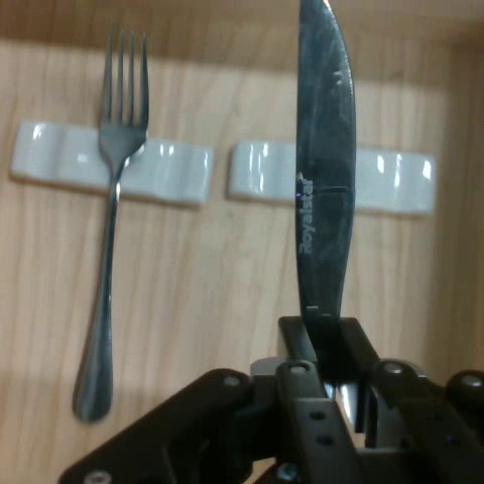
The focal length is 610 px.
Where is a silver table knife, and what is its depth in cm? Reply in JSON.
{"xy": [323, 170], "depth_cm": 17.5}
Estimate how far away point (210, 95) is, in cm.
36.6
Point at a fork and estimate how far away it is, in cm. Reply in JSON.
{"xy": [112, 233], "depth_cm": 35.5}
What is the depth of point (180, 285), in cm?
35.2
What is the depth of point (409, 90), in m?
0.363
